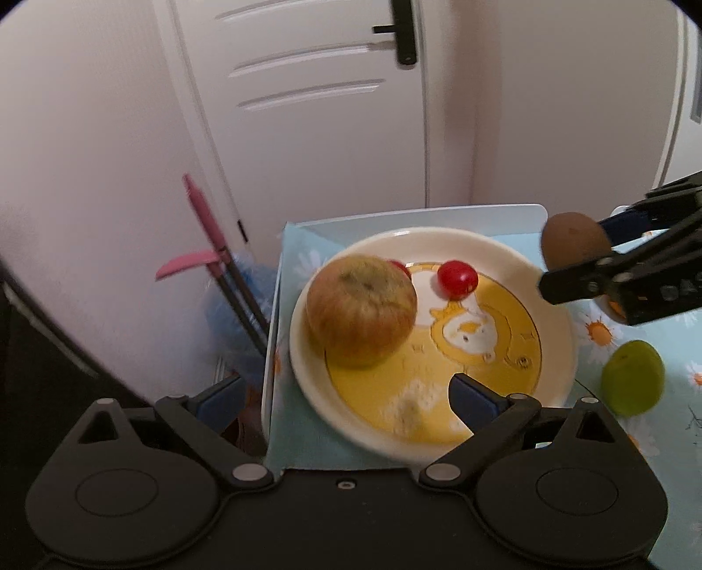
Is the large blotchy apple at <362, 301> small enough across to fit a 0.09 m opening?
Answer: yes
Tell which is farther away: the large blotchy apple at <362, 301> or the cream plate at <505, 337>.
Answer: cream plate
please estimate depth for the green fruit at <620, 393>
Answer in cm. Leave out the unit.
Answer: 15.7
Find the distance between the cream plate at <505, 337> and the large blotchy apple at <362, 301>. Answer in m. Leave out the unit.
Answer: 0.122
